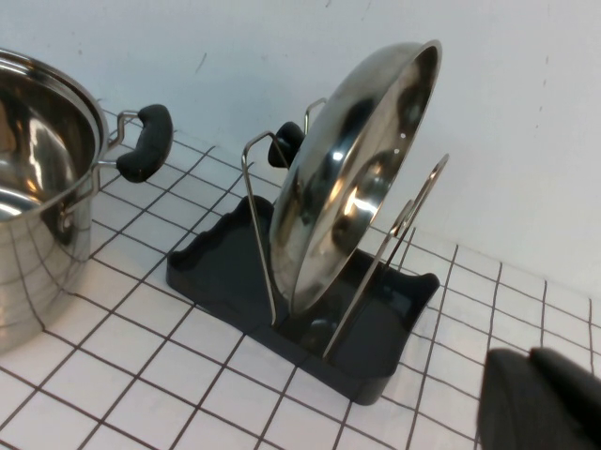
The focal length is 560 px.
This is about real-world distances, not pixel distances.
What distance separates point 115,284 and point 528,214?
40.4 cm

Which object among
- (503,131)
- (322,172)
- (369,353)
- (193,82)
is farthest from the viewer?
(193,82)

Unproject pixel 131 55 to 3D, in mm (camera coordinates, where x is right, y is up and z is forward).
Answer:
(-180, 203, 624)

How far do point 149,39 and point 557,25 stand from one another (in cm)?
39.7

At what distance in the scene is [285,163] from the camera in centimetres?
42.2

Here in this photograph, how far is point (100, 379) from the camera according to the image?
391 millimetres

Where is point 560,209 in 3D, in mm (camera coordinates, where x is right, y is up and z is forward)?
(261, 30, 562)

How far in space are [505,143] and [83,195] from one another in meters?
0.39

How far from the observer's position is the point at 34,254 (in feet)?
1.14

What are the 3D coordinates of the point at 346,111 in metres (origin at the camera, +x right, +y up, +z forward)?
(0.029, 0.073, 0.320)

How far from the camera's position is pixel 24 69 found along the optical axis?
1.435 feet

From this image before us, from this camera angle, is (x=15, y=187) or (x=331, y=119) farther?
(x=15, y=187)

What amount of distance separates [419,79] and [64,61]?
43.6cm

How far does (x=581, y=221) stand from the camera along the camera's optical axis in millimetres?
562

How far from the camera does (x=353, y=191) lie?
492mm

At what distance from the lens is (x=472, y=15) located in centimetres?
48.9

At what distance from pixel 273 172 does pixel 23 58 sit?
0.28 m

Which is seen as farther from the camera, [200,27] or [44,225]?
[200,27]

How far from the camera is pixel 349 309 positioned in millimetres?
480

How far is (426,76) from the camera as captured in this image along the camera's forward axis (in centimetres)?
42.1

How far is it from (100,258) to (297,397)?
0.20 metres

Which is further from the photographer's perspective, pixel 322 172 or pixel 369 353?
pixel 369 353

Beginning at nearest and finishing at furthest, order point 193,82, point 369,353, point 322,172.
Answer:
point 322,172 < point 369,353 < point 193,82
